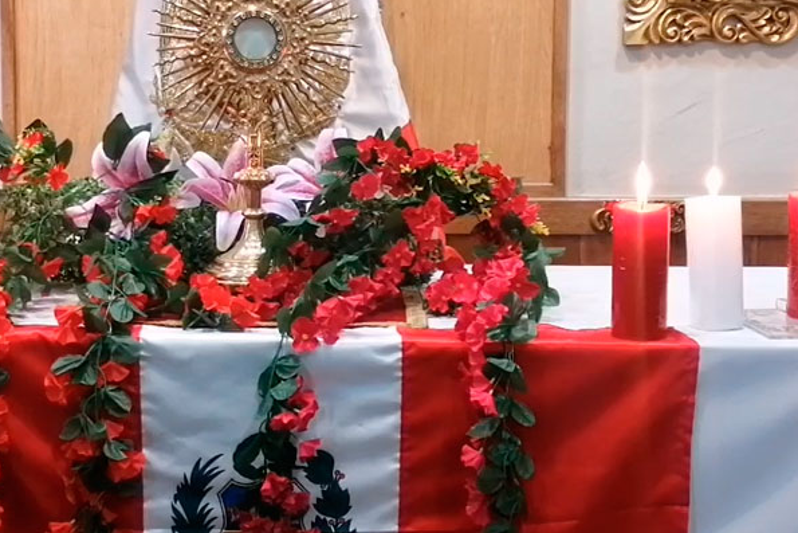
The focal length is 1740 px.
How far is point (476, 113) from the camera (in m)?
3.216
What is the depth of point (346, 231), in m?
2.258
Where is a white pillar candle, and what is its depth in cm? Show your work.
Location: (714, 258)
Edge pixels: (711, 168), (718, 330)
Apparent span = √((718 - 711)² + (330 - 168)²) = 162 px
Real span ≈ 20.5 cm
Distance from the camera = focal length × real span / apparent span = 1740 × 20.5 / 162 = 220.2 cm
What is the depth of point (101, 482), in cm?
212.6
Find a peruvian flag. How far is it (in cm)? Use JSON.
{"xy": [353, 475], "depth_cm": 214.5}
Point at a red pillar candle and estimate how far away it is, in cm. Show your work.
Location: (640, 265)
Edge pixels: (637, 338), (643, 165)
Apparent span = √((643 - 637)² + (338 - 165)²) = 173 px
Real span ≈ 21.3 cm
Distance from the camera = focal length × real span / apparent span = 1740 × 21.3 / 173 = 214.2 cm
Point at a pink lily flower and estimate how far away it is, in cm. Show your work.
Location: (228, 194)
Edge pixels: (183, 185), (311, 198)
Apparent span = √((311 - 183)² + (198 - 185)²) = 129 px
Real span ≈ 17.5 cm
Distance from the camera = focal length × real span / apparent span = 1740 × 17.5 / 129 = 236.0 cm
